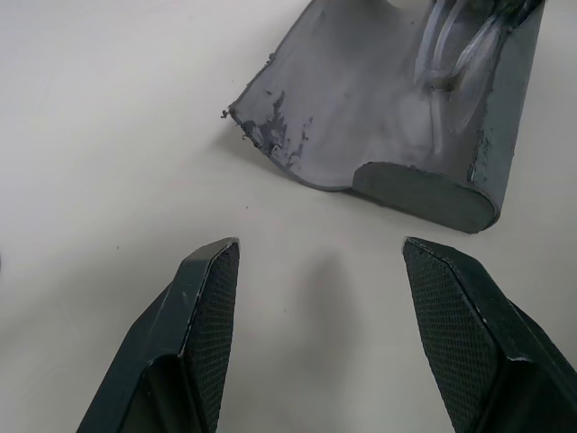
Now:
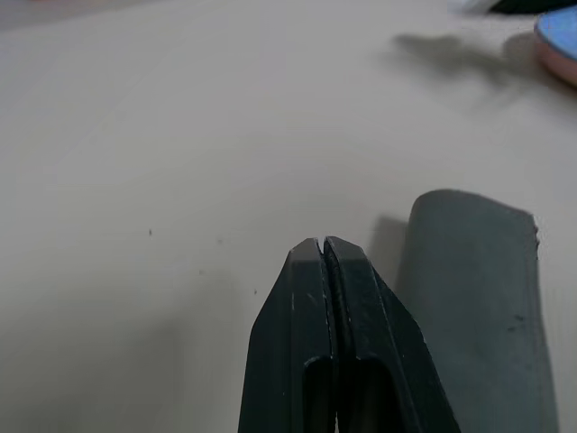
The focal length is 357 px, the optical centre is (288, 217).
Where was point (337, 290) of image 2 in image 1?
on the gripper
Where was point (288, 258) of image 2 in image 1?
on the gripper
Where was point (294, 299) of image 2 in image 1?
on the gripper
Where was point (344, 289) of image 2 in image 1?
on the gripper
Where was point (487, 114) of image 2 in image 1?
out of view
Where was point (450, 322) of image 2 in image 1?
[520, 73]
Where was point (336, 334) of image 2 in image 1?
on the gripper
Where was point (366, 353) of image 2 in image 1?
on the gripper
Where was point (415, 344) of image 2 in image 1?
on the gripper
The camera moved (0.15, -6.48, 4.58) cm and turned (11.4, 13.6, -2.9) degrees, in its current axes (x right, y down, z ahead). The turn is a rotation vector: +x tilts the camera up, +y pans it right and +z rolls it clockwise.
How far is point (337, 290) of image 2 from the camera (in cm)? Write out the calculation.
Match in image 1: it moves with the camera, so can't triangulate
Depth ≈ 7.1 cm
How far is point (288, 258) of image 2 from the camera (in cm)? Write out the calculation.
Match in image 1: it moves with the camera, so can't triangulate
Depth ≈ 8.0 cm
